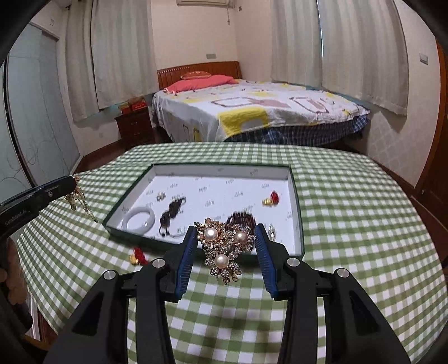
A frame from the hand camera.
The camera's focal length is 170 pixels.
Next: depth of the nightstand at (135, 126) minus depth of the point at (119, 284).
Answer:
186.2 cm
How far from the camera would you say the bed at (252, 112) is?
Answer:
63.7 cm
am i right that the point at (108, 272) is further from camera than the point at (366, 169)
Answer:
No
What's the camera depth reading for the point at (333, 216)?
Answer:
26.8 cm
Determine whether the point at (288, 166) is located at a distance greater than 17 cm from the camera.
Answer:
Yes
